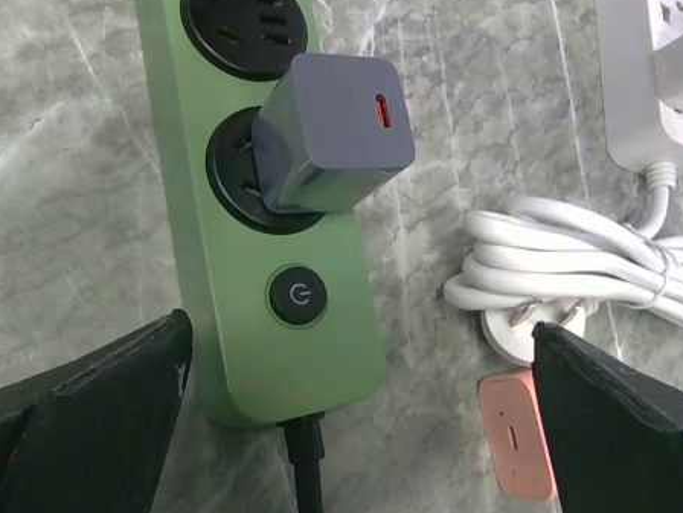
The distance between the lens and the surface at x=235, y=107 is 16.5 centimetres.
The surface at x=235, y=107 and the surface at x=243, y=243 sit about 3.8 centimetres from each other.
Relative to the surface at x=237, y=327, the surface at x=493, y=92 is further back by 10.3 centimetres.
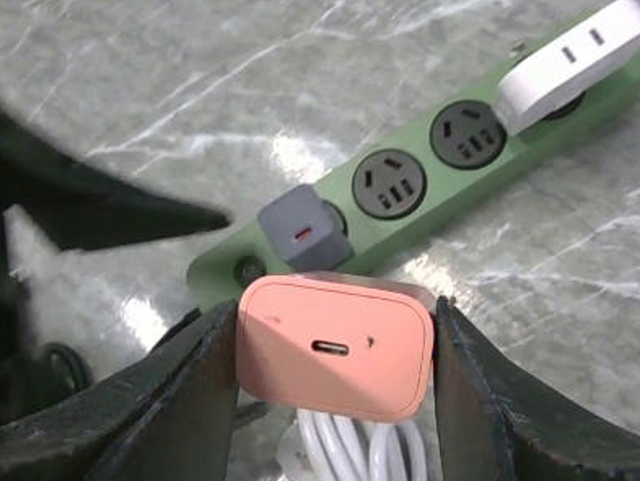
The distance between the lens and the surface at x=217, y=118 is 37.8 centimetres.
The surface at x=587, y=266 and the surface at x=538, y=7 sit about 14.8 centimetres from each other.
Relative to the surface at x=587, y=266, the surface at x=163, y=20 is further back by 10.6 centimetres.
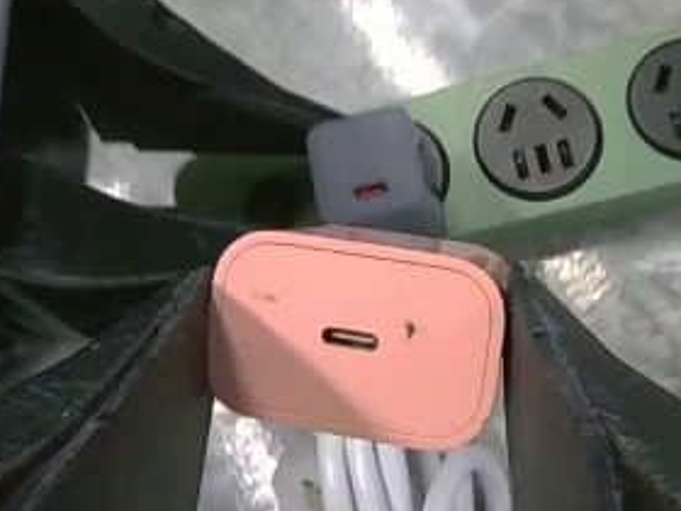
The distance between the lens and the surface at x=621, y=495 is 7.3 centimetres.
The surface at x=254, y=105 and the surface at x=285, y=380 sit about 11.6 centimetres from each other.
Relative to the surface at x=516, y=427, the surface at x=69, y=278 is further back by 6.0 centimetres.
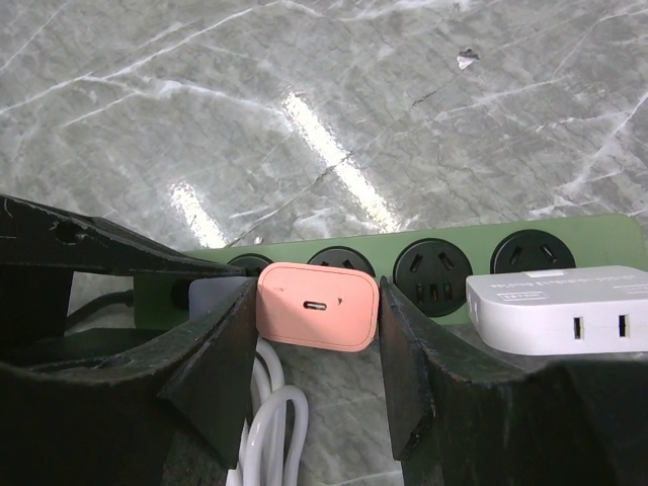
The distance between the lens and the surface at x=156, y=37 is 26.7 centimetres.
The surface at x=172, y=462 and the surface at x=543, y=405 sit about 6.6 centimetres from each other.
